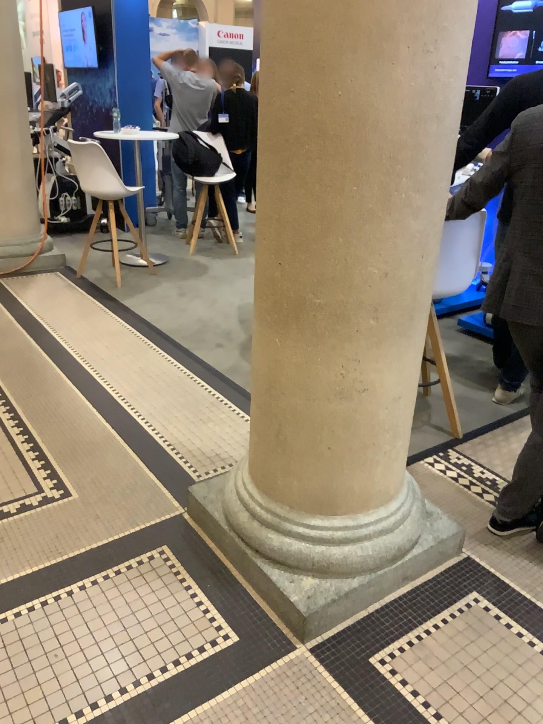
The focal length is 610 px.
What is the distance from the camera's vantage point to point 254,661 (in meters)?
1.70

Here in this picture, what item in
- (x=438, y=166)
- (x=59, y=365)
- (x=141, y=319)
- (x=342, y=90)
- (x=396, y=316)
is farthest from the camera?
(x=141, y=319)

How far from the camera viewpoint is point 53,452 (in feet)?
8.57

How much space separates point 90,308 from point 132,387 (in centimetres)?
138

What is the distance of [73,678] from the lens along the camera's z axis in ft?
5.38

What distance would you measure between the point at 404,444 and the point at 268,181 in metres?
0.92

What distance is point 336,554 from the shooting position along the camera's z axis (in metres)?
1.86

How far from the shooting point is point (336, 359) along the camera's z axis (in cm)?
167

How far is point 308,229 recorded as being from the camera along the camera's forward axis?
5.08 feet

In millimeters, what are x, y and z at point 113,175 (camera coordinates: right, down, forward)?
(-1211, -1400, 4594)

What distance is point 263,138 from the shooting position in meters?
1.55

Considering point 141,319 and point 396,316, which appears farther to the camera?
point 141,319

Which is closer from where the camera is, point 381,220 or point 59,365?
point 381,220

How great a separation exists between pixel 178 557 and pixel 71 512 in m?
0.49

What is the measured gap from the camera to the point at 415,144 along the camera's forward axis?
4.80ft

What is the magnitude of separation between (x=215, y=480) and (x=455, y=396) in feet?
5.28

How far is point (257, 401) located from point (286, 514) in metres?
0.38

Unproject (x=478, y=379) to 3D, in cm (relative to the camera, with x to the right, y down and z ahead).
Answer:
(119, 11, 350)

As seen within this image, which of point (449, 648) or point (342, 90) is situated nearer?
point (342, 90)

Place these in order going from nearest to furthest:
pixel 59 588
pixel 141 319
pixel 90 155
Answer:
pixel 59 588 → pixel 141 319 → pixel 90 155

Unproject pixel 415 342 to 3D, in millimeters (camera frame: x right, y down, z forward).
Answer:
(412, -51, 1743)

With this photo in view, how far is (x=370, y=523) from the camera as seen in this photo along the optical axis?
1.91m

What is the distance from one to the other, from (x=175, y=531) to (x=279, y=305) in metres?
1.00
